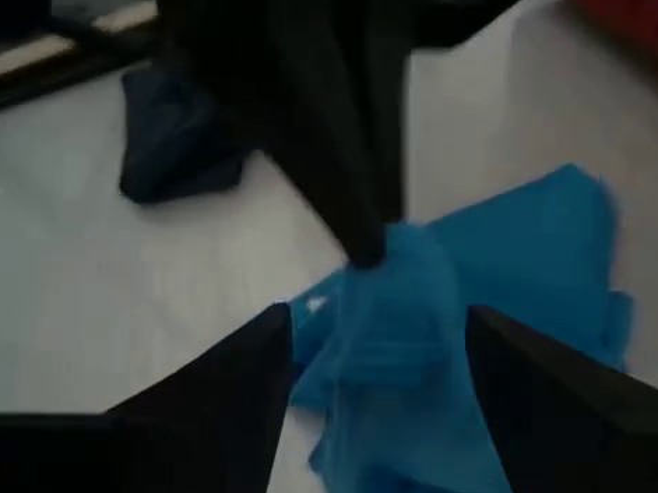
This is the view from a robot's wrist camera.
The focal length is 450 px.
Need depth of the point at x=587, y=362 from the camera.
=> It's 0.075 meters away.
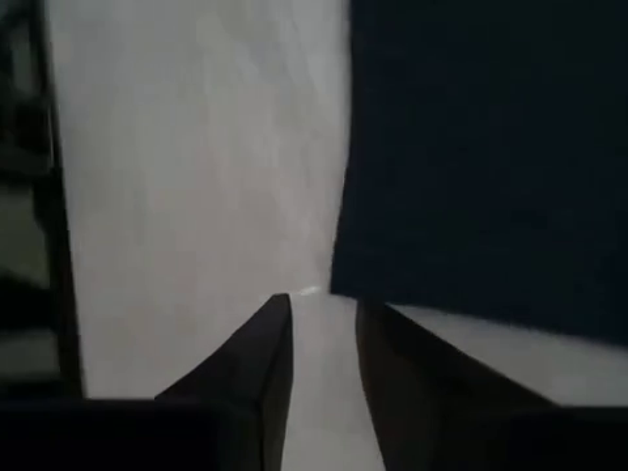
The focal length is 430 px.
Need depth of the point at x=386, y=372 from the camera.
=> It's 0.078 meters away.
